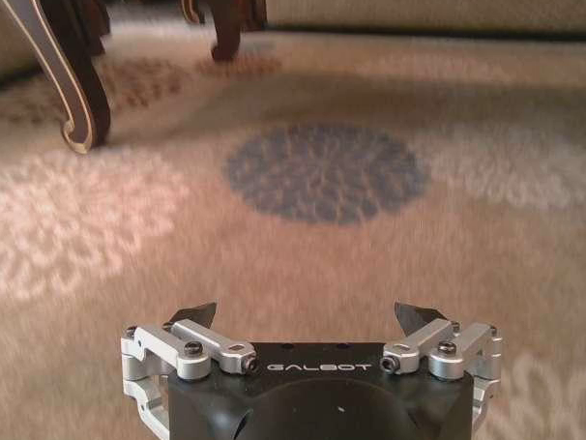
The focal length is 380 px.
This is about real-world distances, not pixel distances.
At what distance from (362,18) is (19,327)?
1550 mm

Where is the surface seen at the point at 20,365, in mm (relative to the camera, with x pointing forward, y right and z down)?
(377, -278, 148)

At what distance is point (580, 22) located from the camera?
1.378 m

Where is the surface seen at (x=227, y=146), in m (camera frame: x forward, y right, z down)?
(0.760, -0.131, -0.148)

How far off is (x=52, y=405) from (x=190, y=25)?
1857 mm

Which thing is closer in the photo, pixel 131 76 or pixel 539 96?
pixel 539 96

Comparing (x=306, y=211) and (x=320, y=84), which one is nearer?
(x=306, y=211)

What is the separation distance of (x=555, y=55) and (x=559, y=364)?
1310 mm

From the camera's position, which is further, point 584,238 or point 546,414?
point 584,238

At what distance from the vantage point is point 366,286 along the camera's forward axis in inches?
18.00

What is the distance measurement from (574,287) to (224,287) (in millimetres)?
418

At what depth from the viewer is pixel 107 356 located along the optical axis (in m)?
0.384

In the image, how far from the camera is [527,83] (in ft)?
3.449

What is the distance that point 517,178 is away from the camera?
2.127 ft

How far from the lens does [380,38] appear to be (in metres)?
1.517

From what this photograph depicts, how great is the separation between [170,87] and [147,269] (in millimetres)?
745

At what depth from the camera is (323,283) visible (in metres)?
0.461

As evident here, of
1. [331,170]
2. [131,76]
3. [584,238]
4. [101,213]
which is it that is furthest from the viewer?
[131,76]

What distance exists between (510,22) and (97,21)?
59.15 inches

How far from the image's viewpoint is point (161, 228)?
553 millimetres

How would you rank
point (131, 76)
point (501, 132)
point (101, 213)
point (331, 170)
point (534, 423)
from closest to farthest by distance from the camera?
1. point (534, 423)
2. point (101, 213)
3. point (331, 170)
4. point (501, 132)
5. point (131, 76)

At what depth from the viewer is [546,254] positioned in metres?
0.494

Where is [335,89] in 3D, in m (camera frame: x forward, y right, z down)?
(1.027, 0.113, -0.354)
